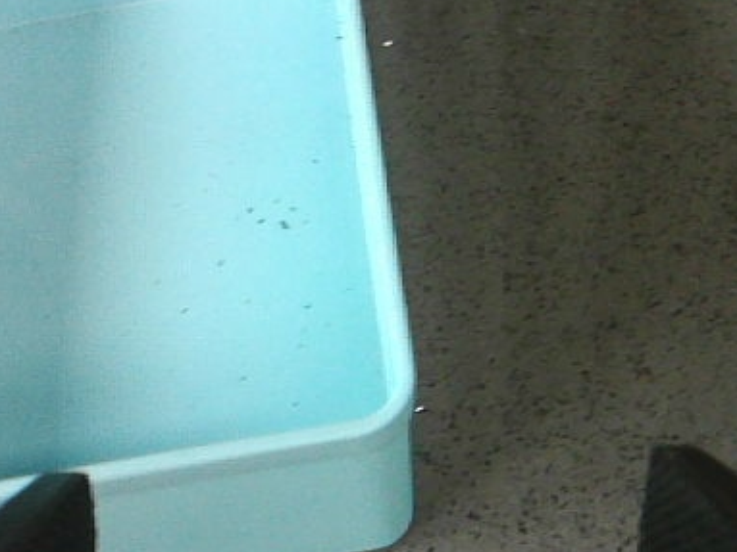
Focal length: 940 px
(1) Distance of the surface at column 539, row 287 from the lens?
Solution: About 35.5cm.
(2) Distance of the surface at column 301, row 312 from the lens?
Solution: About 36.0cm.
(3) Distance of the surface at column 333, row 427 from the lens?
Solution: About 22.1cm.
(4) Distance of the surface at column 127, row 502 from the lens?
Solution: About 23.7cm.
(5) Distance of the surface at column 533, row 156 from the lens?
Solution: About 39.3cm.
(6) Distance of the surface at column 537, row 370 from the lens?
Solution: About 33.6cm.
